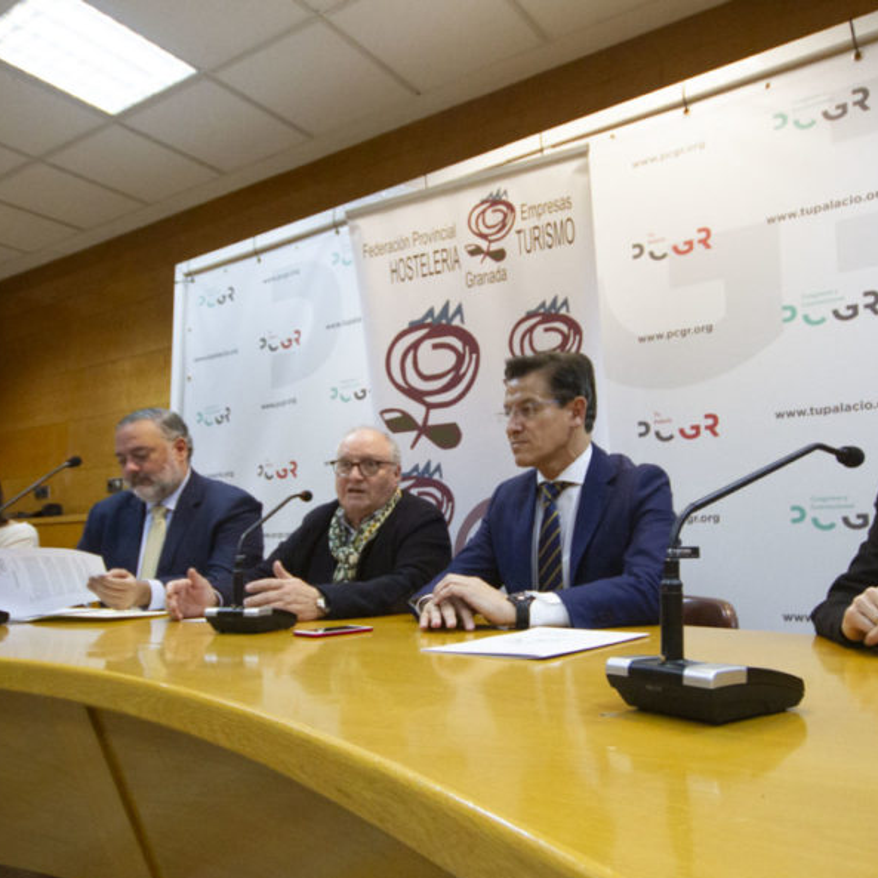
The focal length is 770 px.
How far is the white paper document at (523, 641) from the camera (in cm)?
117.2
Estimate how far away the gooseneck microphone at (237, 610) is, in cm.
148.7
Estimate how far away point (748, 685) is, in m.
0.687
